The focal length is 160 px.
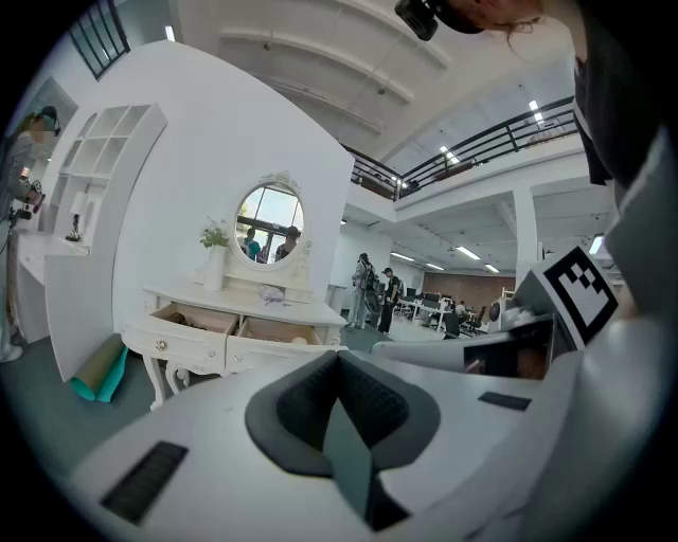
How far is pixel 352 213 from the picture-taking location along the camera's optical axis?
3.406m

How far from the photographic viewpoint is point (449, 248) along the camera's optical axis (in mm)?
4049

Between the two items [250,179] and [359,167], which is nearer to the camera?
[250,179]

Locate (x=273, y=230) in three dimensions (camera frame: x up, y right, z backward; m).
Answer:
(0.250, -0.433, -1.039)

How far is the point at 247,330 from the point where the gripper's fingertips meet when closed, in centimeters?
66.1

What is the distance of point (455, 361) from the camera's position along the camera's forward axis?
67 millimetres

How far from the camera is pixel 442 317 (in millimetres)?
4476

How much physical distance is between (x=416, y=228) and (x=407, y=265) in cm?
163.2

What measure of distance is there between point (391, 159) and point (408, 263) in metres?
3.333

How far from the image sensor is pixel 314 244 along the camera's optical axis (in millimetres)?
1120

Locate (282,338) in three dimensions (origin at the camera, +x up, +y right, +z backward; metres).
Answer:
(-0.332, -0.253, -0.682)

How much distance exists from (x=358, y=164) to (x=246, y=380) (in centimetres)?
413.3

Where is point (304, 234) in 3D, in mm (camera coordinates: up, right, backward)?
(224, -225, -1081)

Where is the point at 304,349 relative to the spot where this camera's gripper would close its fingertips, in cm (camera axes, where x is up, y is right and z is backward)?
(-20.8, -11.0, -35.3)

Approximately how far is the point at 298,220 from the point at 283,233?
0.457 feet

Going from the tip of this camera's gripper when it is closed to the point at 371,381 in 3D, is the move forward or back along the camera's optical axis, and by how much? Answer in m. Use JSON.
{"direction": "back", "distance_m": 0.038}

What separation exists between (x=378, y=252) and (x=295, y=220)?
3.699 m

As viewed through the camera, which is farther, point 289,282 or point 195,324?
point 289,282

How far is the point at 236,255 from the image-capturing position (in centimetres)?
92.0

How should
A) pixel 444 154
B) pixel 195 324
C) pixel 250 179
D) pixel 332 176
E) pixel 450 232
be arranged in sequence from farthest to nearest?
pixel 450 232 > pixel 444 154 > pixel 332 176 > pixel 250 179 > pixel 195 324

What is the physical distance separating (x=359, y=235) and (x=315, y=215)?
325.0 centimetres

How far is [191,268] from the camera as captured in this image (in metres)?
0.816

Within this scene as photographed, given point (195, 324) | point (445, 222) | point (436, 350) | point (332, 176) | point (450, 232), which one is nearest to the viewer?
point (436, 350)

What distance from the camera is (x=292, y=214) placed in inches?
42.51

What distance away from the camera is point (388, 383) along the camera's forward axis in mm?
63

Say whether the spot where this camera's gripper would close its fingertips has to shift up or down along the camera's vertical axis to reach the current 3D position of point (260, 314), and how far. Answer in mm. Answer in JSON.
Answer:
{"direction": "down", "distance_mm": 150}

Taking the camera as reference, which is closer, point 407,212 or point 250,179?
point 250,179
